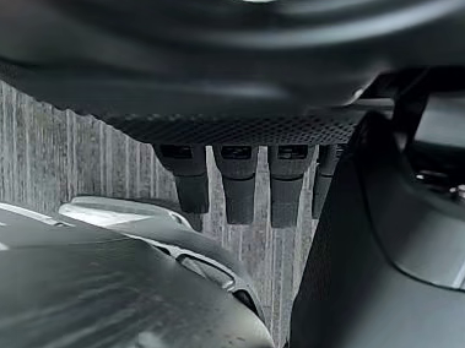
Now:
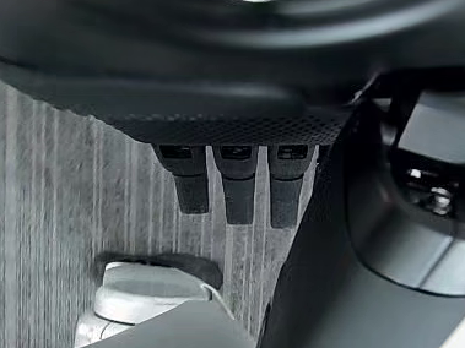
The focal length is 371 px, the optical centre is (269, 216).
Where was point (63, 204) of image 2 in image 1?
[36, 145]
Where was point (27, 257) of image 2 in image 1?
[1, 200]
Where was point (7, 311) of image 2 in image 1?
out of view
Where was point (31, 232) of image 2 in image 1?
[4, 174]
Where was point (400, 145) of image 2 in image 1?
on the gripper
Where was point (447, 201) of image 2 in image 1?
on the gripper
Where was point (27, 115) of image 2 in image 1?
out of view
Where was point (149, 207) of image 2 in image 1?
[124, 150]
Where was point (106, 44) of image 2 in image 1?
on the gripper
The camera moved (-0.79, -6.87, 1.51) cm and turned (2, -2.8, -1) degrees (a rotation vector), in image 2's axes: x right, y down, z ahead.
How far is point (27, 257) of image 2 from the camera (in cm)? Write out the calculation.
Same point in image 1: (1, 200)
Lens distortion: small
With the camera's turn undone = (1, 200) rotated by (-2, 2.8, 1) degrees = (28, 209)
Shift in y = 209 - 257 = -48 px
Pixels from centre = 209 - 216 = -7 px
Depth = (focal length * move down - pixels from centre * move ahead) / shift = (371 * (-6.87) - (-7) * 1.51) / (-48) = (-2548.77 - (-10.57)) / (-48) = -2538.2 / (-48) = 52.9 cm
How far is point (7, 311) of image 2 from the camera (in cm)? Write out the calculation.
Same point in image 1: out of view, so can't triangulate
Depth by eye ≈ 52.5 cm
